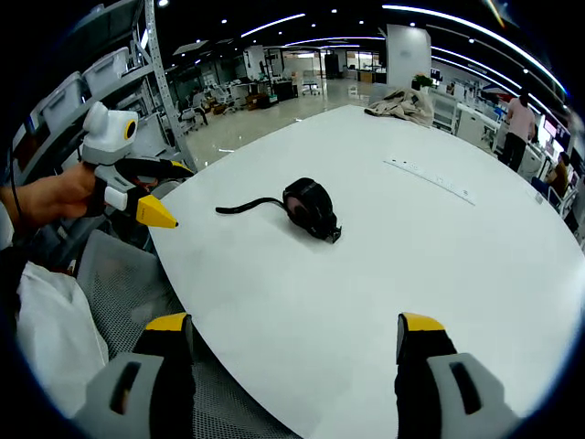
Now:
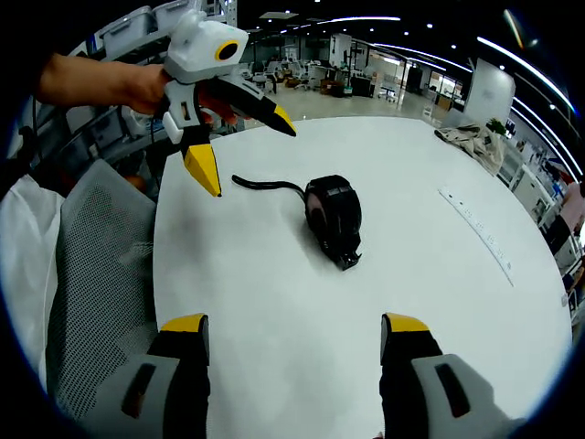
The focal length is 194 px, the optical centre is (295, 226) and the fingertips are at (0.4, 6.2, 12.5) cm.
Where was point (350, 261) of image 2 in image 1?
[335, 234]
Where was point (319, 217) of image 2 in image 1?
[302, 211]
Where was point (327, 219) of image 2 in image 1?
[309, 210]
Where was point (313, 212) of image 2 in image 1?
[296, 210]
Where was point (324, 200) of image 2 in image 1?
[302, 198]
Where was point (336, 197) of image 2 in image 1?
[308, 193]
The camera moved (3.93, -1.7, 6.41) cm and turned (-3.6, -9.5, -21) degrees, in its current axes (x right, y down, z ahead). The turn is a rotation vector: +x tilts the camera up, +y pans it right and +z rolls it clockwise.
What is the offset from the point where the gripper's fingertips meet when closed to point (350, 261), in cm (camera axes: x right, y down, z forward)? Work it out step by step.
In image 1: (335, 234)
Lens distortion: too large to triangulate
Estimated depth ≈ 23.0 cm
Right of the camera ≈ 6.7 cm
Down from the camera ≈ 4.4 cm
Offset = (right, down, depth) − fingertips = (6.7, 4.4, 23.0) − (0.4, 6.2, 12.5) = (6.3, -1.8, 10.5) cm
Would the fingertips close on that exact spot? no
